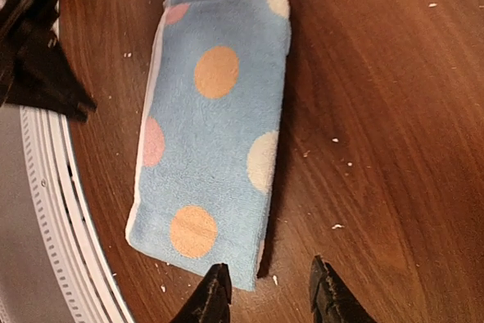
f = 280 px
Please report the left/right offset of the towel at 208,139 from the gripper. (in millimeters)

left 49

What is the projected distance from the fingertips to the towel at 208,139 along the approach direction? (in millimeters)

139

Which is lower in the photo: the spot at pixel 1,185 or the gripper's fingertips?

the gripper's fingertips

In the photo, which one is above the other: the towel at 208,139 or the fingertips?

the towel at 208,139

